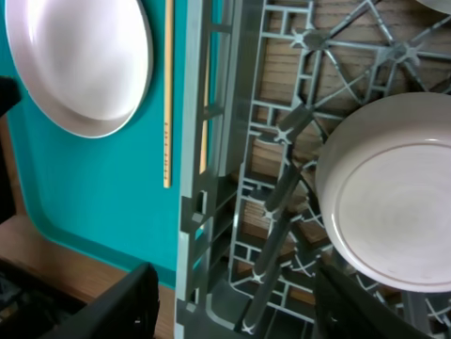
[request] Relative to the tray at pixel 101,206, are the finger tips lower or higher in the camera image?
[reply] lower
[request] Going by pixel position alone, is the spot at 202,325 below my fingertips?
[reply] yes
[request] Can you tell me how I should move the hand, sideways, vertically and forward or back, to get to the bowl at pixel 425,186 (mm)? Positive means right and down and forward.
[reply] +93, -1, +61
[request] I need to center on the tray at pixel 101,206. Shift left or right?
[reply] left
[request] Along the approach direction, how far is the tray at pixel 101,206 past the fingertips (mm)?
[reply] 264
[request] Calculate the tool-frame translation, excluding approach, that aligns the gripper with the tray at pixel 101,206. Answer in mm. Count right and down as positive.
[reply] -175, +137
